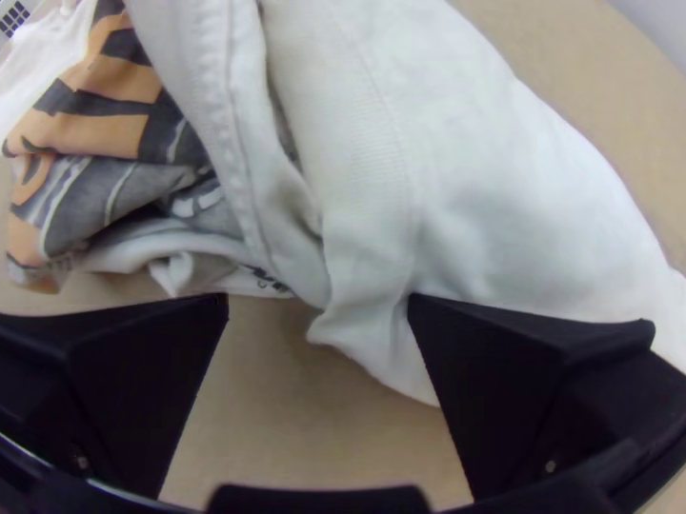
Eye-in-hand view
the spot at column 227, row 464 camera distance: 4.9 inches
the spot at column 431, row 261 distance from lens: 3.8 inches
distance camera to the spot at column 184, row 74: 2.9 inches
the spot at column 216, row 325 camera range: 4.0 inches
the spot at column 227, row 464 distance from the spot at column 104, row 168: 5.5 inches
